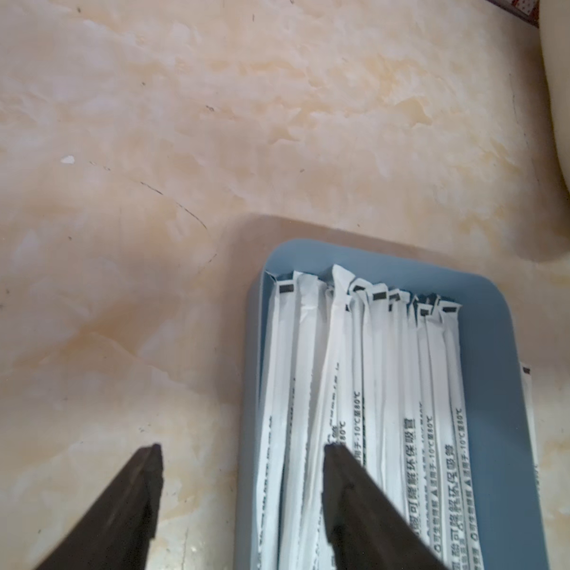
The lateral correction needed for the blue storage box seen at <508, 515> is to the right.
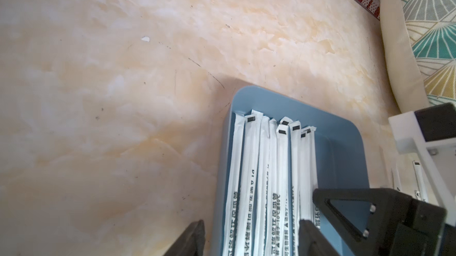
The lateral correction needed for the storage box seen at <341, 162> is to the right.
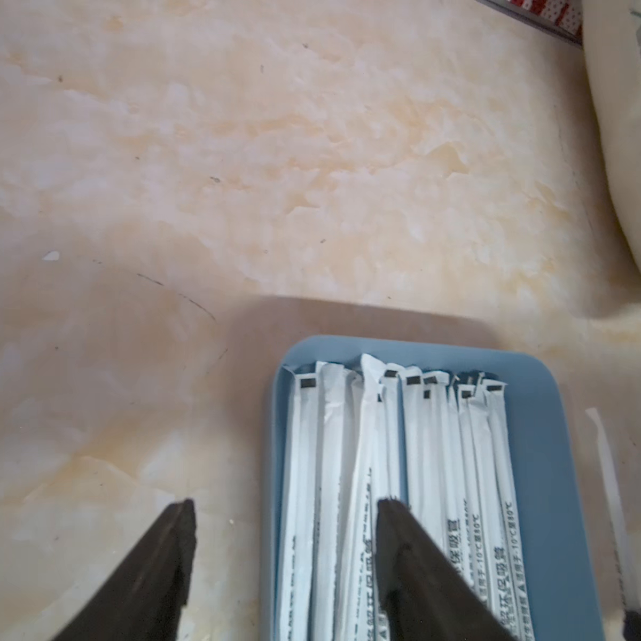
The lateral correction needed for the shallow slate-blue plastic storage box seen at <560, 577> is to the right.
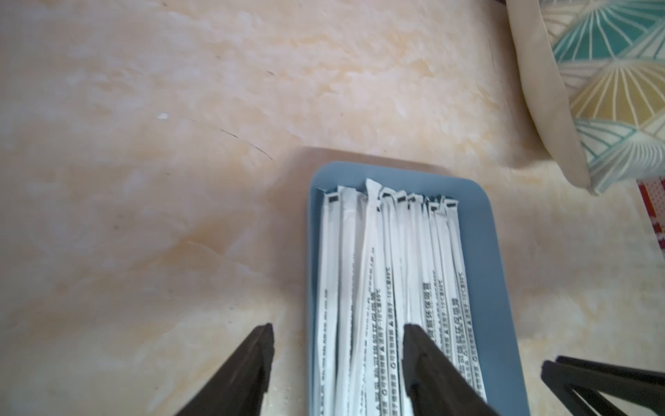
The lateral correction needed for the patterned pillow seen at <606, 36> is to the right.
